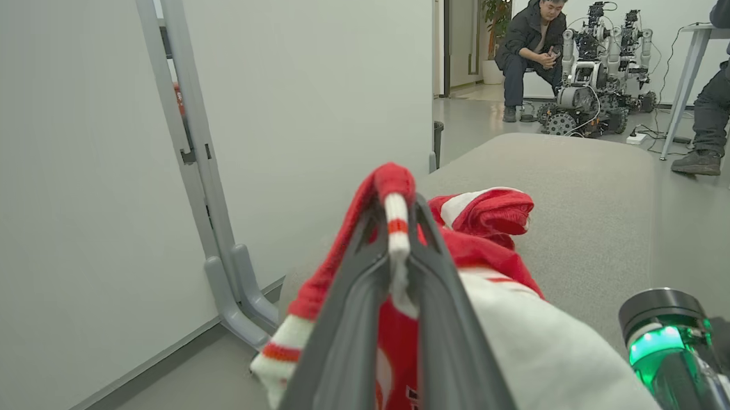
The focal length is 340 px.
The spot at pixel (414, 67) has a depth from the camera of 1.3 metres.
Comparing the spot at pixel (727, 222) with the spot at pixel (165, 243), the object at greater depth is the spot at pixel (727, 222).
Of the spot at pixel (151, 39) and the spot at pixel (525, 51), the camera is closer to the spot at pixel (151, 39).
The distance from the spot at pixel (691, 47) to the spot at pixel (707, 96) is 0.5 metres.
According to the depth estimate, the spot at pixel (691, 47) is 1.7 metres from the camera.
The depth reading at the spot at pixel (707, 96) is 1.5 metres.
